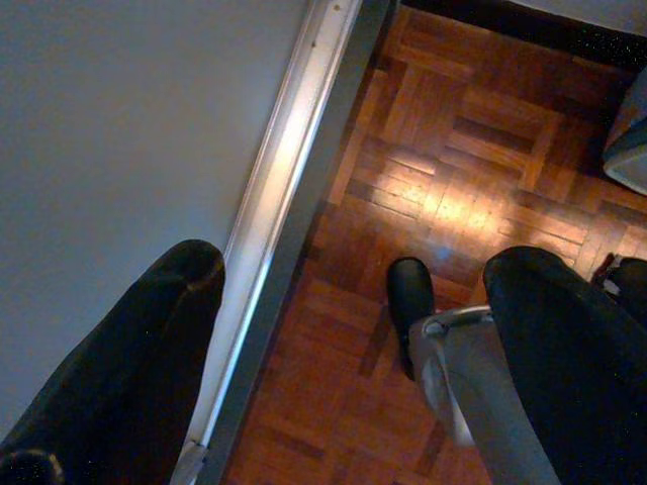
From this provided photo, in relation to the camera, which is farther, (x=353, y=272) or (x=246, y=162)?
(x=353, y=272)

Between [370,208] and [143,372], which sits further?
[370,208]

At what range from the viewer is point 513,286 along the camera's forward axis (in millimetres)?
91

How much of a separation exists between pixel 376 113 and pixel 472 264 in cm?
27.6

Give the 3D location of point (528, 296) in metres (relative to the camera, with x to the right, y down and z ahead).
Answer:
(0.041, 0.011, 0.084)

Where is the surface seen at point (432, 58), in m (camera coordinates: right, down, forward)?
(0.160, -0.279, 0.624)

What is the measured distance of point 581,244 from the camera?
0.616 meters

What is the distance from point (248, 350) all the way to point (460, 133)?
1.487 feet

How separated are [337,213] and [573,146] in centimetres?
36.6

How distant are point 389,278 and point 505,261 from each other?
0.543 m

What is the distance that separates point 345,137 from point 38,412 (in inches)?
24.08

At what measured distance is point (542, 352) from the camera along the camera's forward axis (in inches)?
3.07

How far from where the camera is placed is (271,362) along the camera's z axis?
0.663 metres

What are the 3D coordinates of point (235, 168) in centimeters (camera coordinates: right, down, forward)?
(-10.6, -8.5, 47.7)

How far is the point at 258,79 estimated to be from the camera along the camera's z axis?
0.452m

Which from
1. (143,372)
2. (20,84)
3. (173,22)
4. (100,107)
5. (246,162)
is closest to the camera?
(143,372)

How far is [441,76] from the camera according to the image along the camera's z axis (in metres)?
0.623

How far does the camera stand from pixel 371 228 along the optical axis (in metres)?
0.646

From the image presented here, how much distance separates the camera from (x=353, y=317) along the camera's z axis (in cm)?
65.3

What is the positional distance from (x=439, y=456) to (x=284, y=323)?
1.059ft

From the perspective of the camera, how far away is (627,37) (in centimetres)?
52.8

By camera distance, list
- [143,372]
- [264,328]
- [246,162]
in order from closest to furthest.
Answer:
[143,372] < [246,162] < [264,328]
